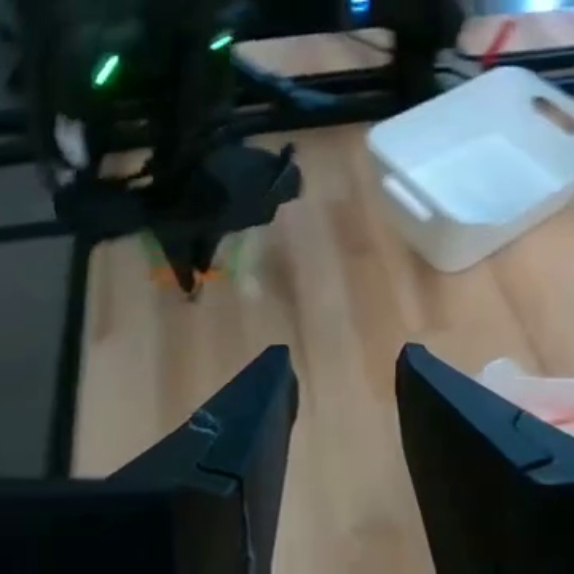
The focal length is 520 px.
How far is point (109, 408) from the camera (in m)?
0.41
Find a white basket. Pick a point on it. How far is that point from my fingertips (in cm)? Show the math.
Where the fingertips would meet: pixel (352, 373), depth ≈ 10.9 cm
White basket: pixel (485, 166), depth ≈ 54.9 cm
Forward = object depth − fingertip depth = 54.9 − 10.9 = 44.0 cm
Right of the fingertips ≈ 18.4 cm
Down from the fingertips ≈ -14.4 cm
Total distance = √(forward² + right² + down²) = √(44.0² + 18.4² + (-14.4)²) = 49.8 cm
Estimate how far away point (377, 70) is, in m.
0.63
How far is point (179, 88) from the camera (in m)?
0.31
